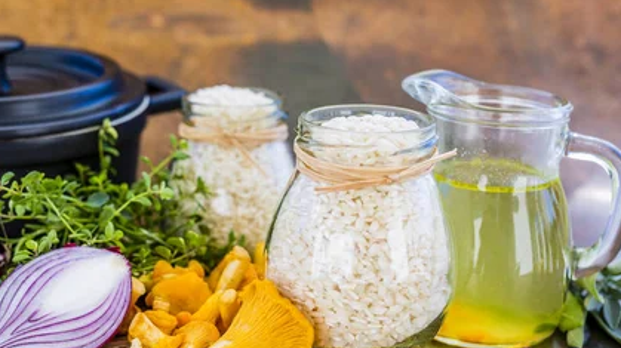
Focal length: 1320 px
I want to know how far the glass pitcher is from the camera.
Around 60.4 cm.
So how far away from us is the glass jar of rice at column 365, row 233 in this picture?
The glass jar of rice at column 365, row 233 sits about 55.8 cm away.
